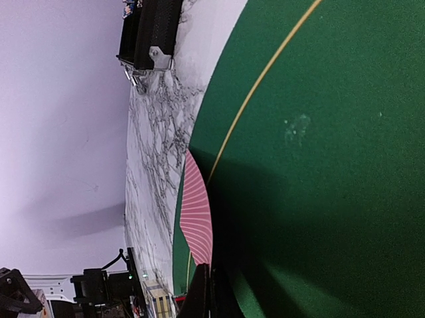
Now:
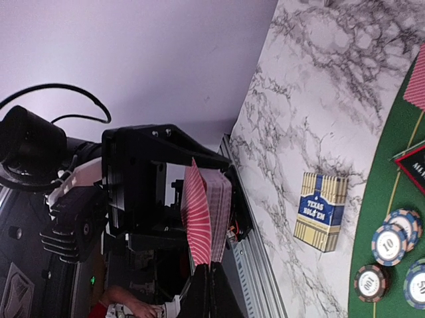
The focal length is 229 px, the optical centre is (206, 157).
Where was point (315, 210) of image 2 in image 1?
out of view
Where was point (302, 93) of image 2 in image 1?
[141, 194]
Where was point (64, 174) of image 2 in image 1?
moved
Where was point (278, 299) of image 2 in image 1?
out of view
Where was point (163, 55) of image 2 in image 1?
[43, 156]
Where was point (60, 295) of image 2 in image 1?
out of view
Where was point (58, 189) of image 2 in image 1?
moved
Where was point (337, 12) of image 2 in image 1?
[148, 102]
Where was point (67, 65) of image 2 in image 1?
out of view
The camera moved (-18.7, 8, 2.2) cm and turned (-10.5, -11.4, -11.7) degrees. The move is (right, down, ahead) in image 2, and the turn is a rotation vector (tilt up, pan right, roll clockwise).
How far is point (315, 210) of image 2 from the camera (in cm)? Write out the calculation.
In image 1: out of view, so can't triangulate
Depth by eye ~ 25.6 cm
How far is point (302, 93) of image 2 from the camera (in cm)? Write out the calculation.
In image 1: (141, 194)
Lens distortion: too large to triangulate
Depth by eye ~ 33.6 cm
